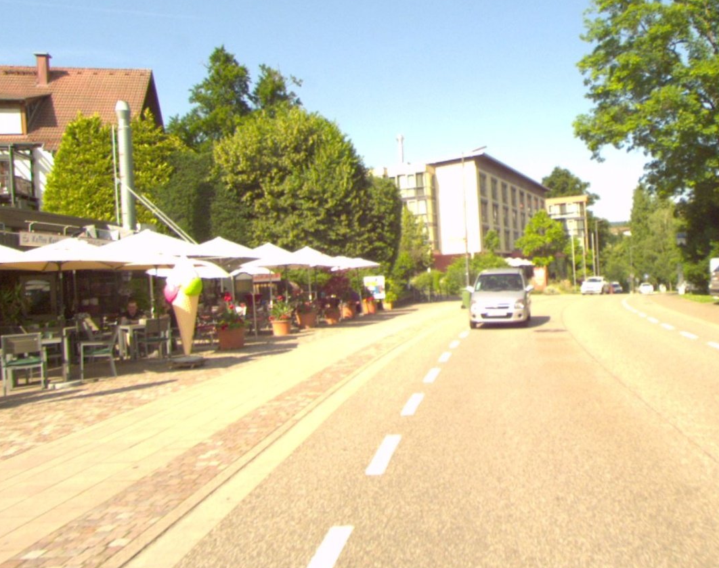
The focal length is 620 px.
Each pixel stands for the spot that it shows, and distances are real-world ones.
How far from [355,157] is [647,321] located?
1984 centimetres

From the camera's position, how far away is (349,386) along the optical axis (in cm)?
968

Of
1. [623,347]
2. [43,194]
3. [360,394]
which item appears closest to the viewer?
[360,394]

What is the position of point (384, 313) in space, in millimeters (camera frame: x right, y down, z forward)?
(1350, 1289, 27853)

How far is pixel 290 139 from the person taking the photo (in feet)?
102

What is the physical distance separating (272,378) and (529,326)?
30.1 ft

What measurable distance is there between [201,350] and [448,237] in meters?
52.6

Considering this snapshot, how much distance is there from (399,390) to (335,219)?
897 inches

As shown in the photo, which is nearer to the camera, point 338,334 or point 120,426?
point 120,426

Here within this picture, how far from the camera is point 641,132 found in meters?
27.5

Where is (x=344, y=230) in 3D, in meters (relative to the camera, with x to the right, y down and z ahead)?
(-0.41, -2.66, 31.23)

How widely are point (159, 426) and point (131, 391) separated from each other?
3.10 m

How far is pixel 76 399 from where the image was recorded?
10392mm

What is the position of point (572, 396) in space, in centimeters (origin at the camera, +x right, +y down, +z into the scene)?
(285, 149, 776)

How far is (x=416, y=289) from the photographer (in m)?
40.8

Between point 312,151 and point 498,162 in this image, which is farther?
point 498,162

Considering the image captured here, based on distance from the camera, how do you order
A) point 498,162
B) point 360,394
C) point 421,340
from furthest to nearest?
point 498,162
point 421,340
point 360,394

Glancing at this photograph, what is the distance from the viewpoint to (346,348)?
14.5 m

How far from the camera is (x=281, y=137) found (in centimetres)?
3148

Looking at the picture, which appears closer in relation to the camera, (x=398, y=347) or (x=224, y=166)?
(x=398, y=347)

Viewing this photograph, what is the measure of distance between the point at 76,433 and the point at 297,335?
11.1 meters

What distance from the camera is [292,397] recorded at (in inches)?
354

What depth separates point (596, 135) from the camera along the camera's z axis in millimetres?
29748
